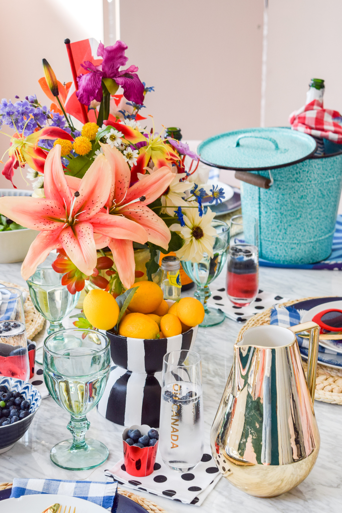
1. Is the black and white striped pedestal bowl near <138, 377> nearer to the point the photo was taken from than the gold pitcher?
[1] Yes
[2] No
[2]
2. Pick the farther one: the enamel bucket lid or the pile of lemon.
[1] the pile of lemon
[2] the enamel bucket lid
[2]
3. how far apart the black and white striped pedestal bowl near <138, 377> and the gold pitcher near <268, 412>
[1] 9 inches
[2] 16 inches
[1]
4. Need to know the nearer one: the clear drinking glass near <77, 391> or point <273, 200>.
[1] point <273, 200>
[2] the clear drinking glass near <77, 391>
[2]
5. How much distance separates the camera from the polka dot napkin near <172, 479>?
[1] 18 inches
[2] 36 inches
[2]
6. Tell me the distance from the viewpoint to point <275, 381>.
[1] 21 inches
[2] 32 inches
[3] 51 inches
[2]
7. So how far is the enamel bucket lid near <256, 149> from the pile of lemon near <143, 313>?
[1] 21 inches
[2] 13 inches
[3] 5 inches
[4] 9 inches
[1]
